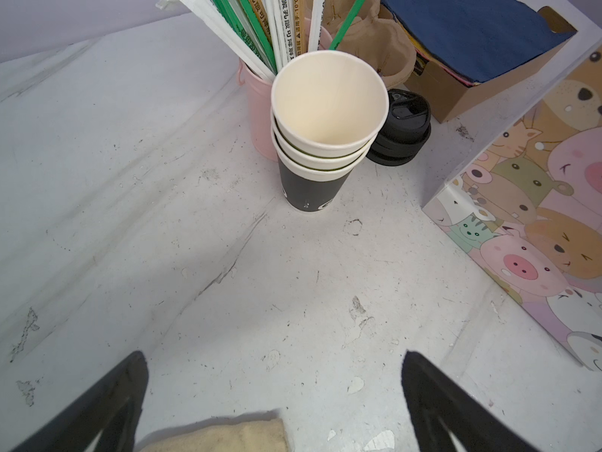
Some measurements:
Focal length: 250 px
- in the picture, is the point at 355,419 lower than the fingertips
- Yes.
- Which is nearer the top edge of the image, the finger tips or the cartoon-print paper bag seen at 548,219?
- The cartoon-print paper bag seen at 548,219.
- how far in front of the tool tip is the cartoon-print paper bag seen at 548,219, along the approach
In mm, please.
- Approximately 120 mm.
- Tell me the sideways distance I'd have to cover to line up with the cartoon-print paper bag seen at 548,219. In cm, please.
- 21.7 cm to the right.
